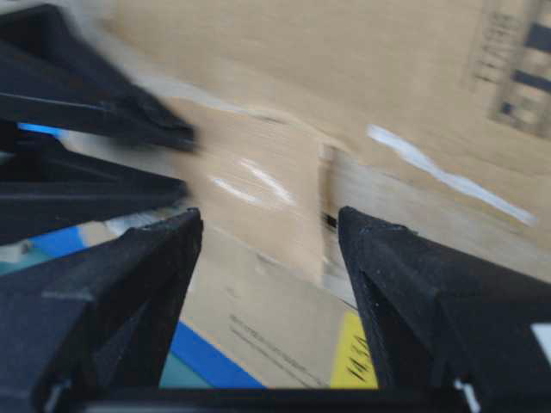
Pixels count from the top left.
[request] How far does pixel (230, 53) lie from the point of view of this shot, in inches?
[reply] 5.6 in.
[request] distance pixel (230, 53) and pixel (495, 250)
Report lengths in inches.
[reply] 3.2 in.
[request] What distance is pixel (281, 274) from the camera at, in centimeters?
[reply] 17.7 cm.
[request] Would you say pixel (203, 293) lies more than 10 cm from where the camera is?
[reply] Yes.
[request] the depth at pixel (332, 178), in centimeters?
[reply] 13.8 cm.
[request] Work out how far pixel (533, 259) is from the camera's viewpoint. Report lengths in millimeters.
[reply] 112 mm.
